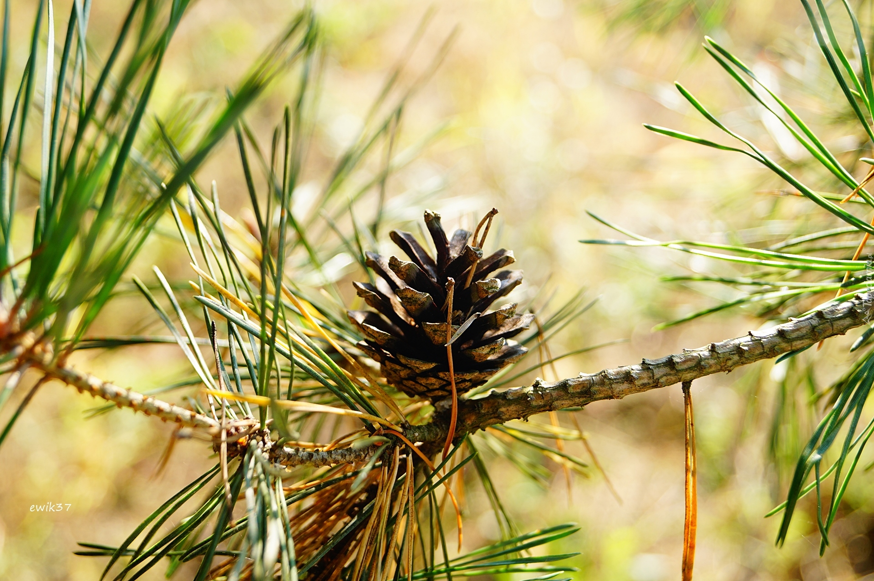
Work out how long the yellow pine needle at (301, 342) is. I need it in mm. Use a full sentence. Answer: At full length, the yellow pine needle at (301, 342) measures close to 53mm.
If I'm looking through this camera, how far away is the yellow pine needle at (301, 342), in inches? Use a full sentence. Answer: Seen from the camera, the yellow pine needle at (301, 342) lies at a depth of 4.7in.
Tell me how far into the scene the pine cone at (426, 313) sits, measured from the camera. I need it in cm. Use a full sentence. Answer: Looking through the camera, the pine cone at (426, 313) is about 12.6cm away.
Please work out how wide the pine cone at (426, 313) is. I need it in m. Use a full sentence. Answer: Measured across, the pine cone at (426, 313) comes to 0.038m.
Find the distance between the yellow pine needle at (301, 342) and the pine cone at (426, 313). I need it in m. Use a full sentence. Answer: The distance of the yellow pine needle at (301, 342) from the pine cone at (426, 313) is about 0.026m.
